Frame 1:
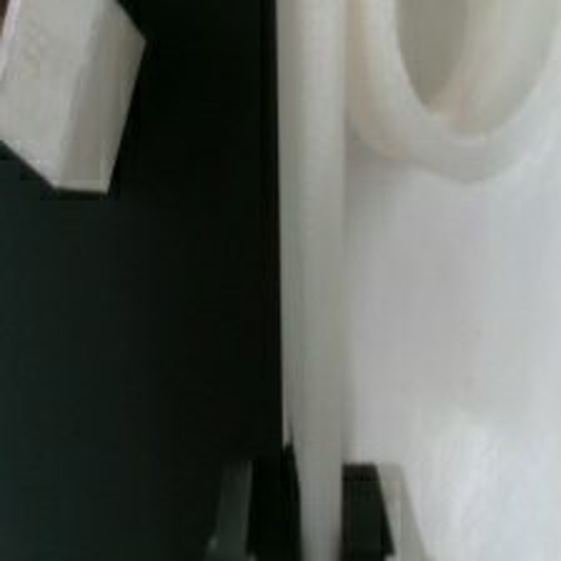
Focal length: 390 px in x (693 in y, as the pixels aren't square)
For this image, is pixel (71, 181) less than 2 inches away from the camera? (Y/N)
N
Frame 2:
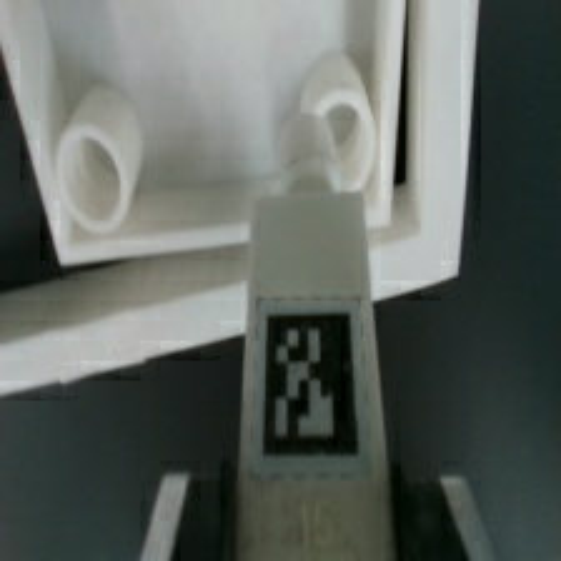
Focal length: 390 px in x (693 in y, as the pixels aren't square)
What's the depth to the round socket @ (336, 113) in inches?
7.7 inches
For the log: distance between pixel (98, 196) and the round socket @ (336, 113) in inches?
4.8 inches
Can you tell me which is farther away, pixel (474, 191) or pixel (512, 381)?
Pixel (512, 381)
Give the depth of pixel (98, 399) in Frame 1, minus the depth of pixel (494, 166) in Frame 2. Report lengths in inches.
-3.4 inches
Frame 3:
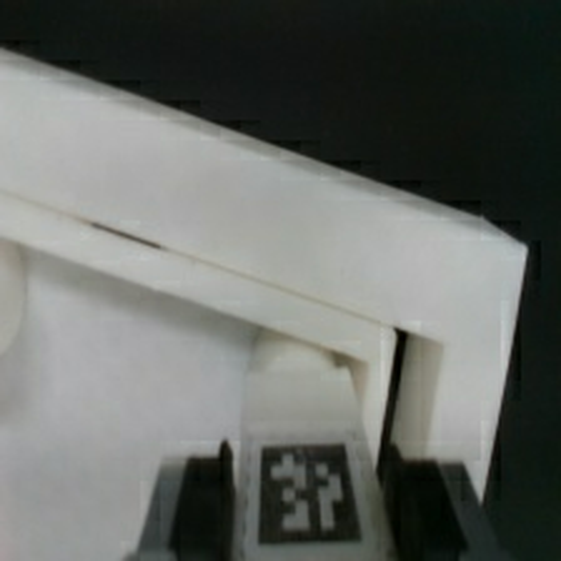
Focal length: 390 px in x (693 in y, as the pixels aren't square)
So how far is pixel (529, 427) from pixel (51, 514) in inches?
7.4 inches
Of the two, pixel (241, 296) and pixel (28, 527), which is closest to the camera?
Pixel (241, 296)
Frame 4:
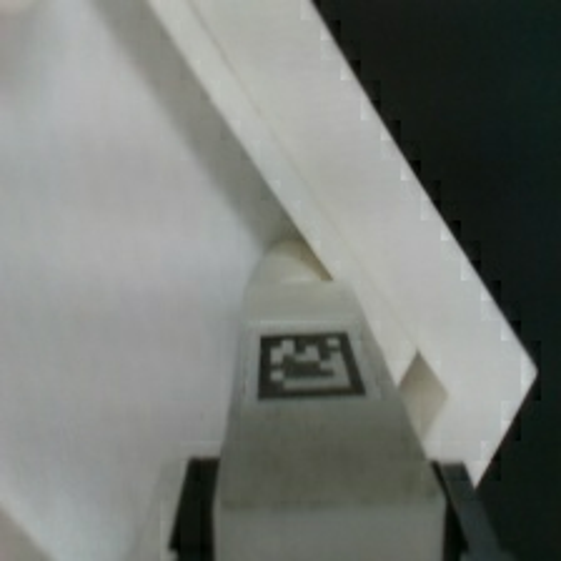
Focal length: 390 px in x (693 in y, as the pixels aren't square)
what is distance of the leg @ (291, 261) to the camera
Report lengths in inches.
5.3 inches
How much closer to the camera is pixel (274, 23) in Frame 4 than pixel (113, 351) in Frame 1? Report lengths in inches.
1.0 inches
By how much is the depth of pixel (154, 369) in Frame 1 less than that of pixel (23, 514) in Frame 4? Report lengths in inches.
0.9 inches
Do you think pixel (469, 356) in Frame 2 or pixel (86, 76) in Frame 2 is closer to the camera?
Pixel (86, 76) in Frame 2
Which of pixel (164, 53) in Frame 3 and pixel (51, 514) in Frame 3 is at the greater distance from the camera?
Pixel (51, 514) in Frame 3
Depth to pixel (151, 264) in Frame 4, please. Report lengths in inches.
5.6 inches
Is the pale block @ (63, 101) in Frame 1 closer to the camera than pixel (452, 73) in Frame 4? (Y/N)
Y
